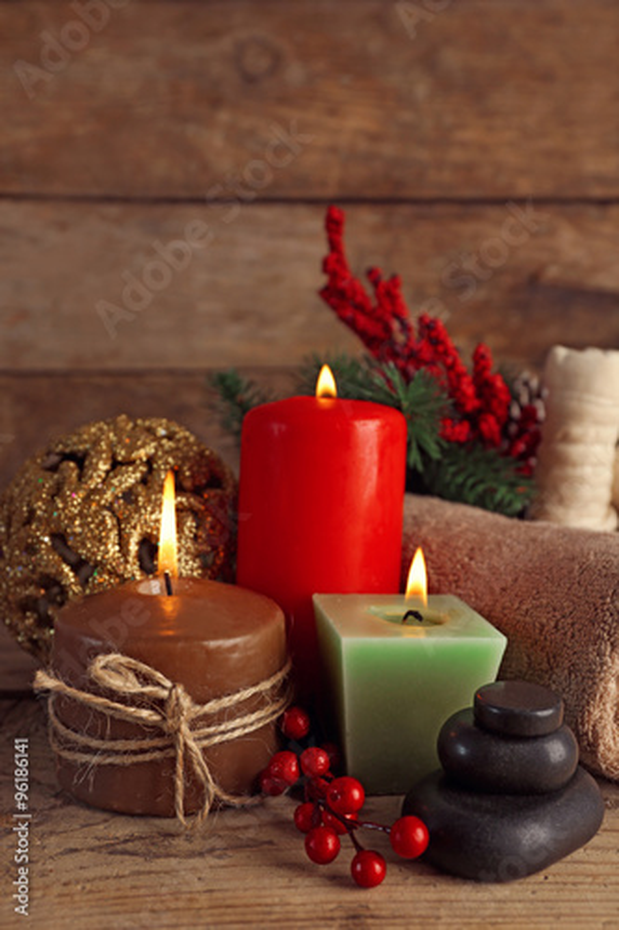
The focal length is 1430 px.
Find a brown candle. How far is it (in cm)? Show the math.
Location: (188, 659)
Opposite edges: (97, 806), (225, 584)
Span in pixels = sqrt((225 - 97)^2 + (806 - 584)^2) = 256 px
True span: about 8.8 cm
Depth = focal length * true span / span in pixels = 1430 * 8.8 / 256 = 49.2 cm
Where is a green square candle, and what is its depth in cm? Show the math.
Location: (400, 679)
Opposite edges: (368, 793), (428, 597)
Span in pixels = sqrt((428 - 368)^2 + (793 - 597)^2) = 205 px
True span: about 7.2 cm
Depth = focal length * true span / span in pixels = 1430 * 7.2 / 205 = 50.2 cm
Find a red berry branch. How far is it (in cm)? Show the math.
Location: (426, 354)
Opposite edges: (326, 224), (532, 458)
Span in pixels = sqrt((532 - 326)^2 + (458 - 224)^2) = 312 px
True span: about 14.9 cm
Depth = focal length * true span / span in pixels = 1430 * 14.9 / 312 = 68.3 cm
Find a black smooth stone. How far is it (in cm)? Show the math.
Location: (504, 826)
Opposite edges: (404, 815), (601, 823)
Span in pixels = sqrt((601 - 404)^2 + (823 - 815)^2) = 197 px
True span: about 6.3 cm
Depth = focal length * true span / span in pixels = 1430 * 6.3 / 197 = 45.7 cm
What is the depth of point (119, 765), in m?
0.485
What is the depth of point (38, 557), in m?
0.569
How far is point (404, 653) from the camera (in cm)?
49.3
